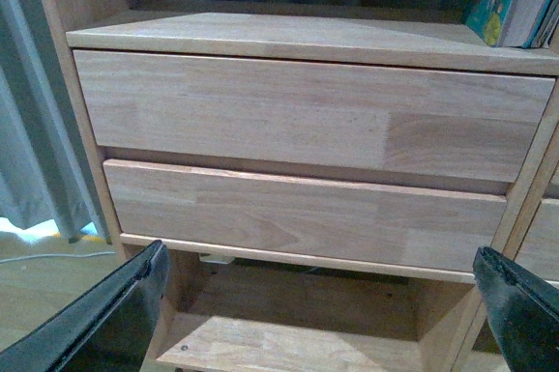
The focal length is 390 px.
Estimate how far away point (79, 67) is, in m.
0.47
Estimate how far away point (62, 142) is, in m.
1.03
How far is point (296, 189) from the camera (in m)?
0.51
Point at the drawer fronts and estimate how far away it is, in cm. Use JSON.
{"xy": [310, 118], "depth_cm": 45.5}
